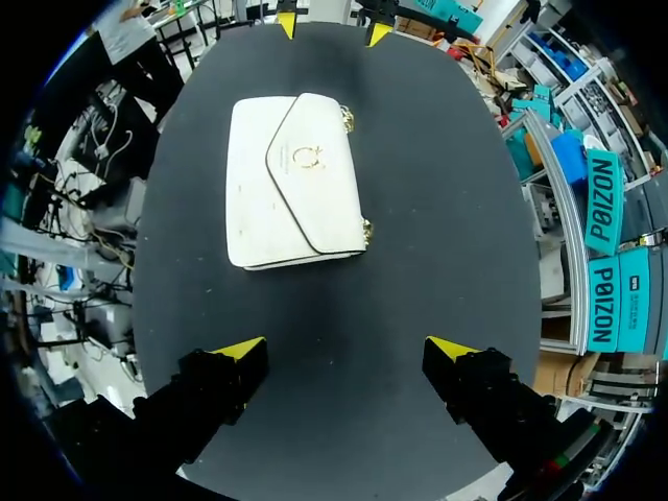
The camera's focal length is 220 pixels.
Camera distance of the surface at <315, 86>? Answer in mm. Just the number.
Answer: 288
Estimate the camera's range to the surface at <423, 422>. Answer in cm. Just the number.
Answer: 24
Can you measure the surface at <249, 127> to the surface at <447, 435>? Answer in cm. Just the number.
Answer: 50
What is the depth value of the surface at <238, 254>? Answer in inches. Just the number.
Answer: 7
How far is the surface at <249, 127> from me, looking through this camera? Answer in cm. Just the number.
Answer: 19
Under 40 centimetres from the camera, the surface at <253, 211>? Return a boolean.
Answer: True
